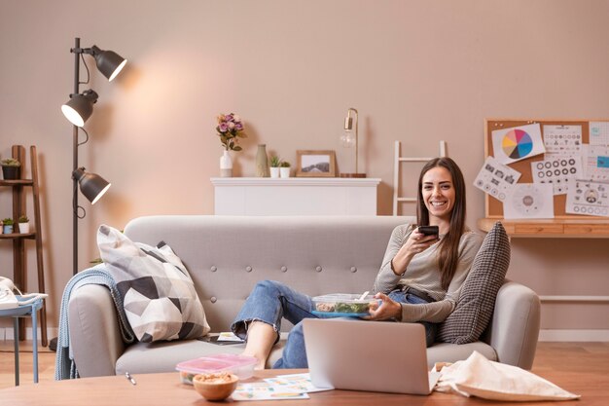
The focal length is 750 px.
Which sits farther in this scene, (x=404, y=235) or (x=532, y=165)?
(x=532, y=165)

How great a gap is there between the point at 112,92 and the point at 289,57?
1.14 meters

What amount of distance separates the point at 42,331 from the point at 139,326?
2.29 metres

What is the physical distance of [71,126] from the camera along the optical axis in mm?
4750

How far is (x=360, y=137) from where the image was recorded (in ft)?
15.6

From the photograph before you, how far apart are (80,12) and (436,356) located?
338 cm

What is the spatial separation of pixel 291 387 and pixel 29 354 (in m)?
3.04

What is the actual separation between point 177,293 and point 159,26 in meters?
2.50

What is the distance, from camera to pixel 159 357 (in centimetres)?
252

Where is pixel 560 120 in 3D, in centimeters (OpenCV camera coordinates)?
(162, -52, 474)

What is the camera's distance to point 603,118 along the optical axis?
478 cm

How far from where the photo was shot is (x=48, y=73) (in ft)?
15.5

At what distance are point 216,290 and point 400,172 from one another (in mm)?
2022

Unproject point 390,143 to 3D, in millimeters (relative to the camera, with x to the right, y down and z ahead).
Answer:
(545, -376, 4758)

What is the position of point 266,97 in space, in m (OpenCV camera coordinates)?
(-0.24, -0.66, 4.74)

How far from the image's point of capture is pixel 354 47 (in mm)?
4750

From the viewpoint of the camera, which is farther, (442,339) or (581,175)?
(581,175)

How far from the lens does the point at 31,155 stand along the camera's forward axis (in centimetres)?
467

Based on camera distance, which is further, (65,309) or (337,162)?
(337,162)

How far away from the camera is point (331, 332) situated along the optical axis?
1.63m

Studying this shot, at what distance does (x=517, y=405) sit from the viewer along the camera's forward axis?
160 centimetres
